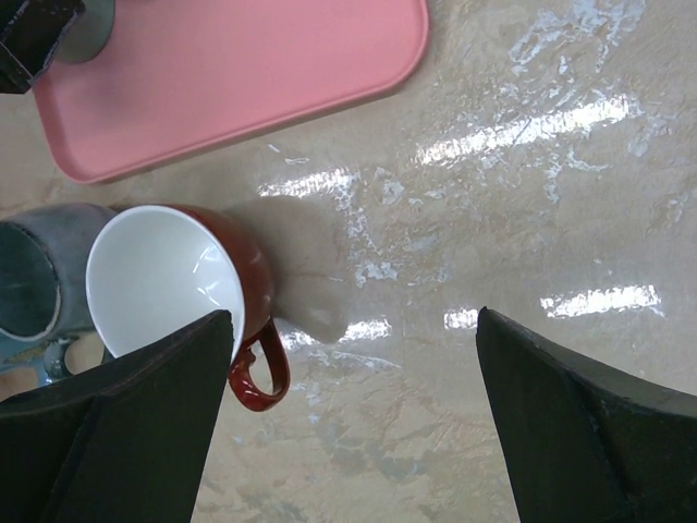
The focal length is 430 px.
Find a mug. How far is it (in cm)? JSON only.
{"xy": [166, 264], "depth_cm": 29.9}
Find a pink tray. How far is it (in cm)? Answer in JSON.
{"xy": [190, 75], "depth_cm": 30.1}
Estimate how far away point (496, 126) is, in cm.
25.1
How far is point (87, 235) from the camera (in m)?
0.284
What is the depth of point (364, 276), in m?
0.293
